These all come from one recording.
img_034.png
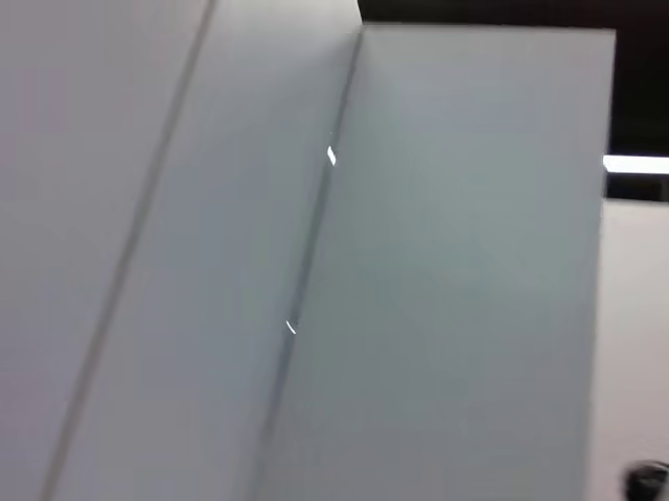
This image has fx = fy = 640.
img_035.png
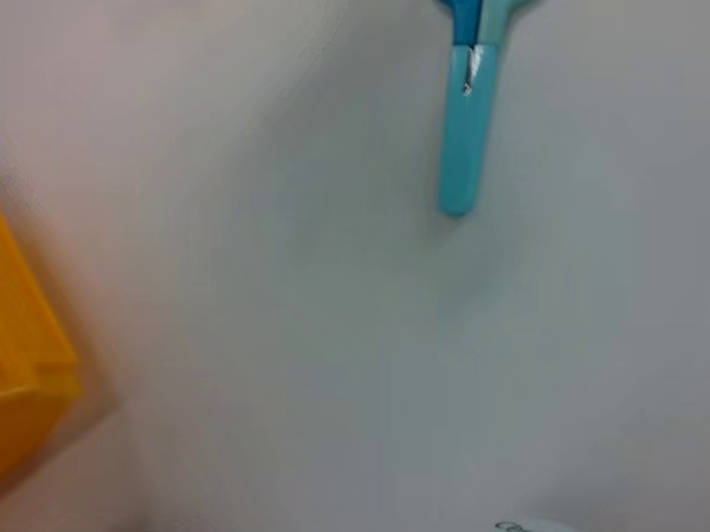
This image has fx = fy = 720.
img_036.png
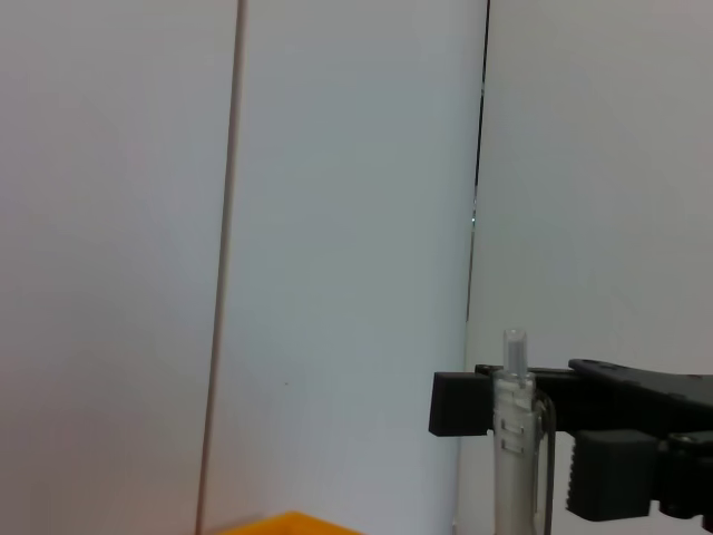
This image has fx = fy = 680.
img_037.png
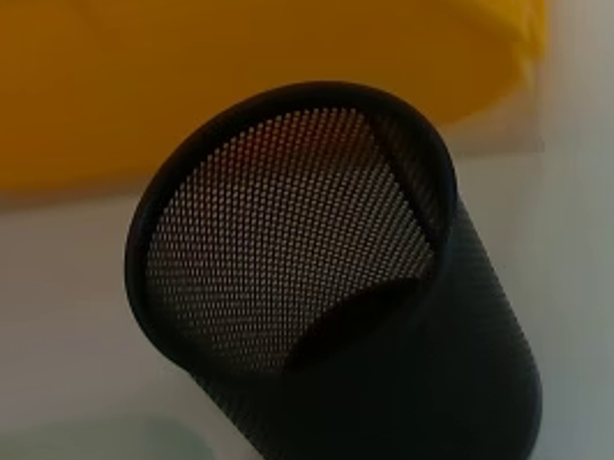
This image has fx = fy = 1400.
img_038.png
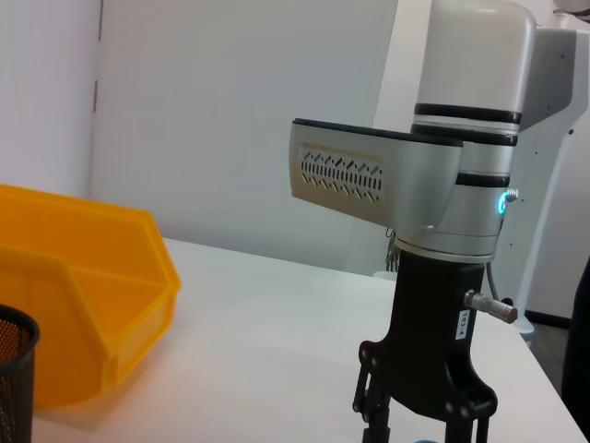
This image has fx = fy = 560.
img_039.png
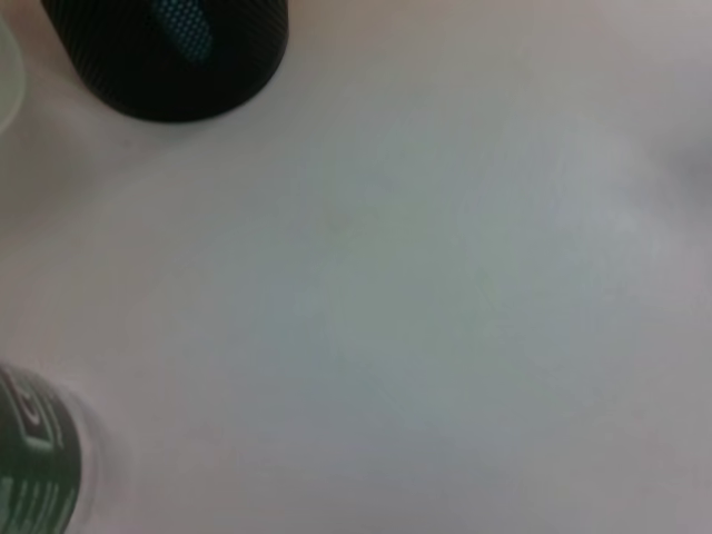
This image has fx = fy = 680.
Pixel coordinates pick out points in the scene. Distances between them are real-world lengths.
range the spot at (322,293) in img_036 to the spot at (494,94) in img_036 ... 37.2 centimetres.
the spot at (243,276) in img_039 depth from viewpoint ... 22.0 centimetres.
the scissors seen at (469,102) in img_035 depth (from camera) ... 29.5 centimetres.
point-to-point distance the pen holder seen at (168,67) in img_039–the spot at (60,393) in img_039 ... 10.2 centimetres.
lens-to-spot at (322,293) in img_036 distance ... 55.9 centimetres.
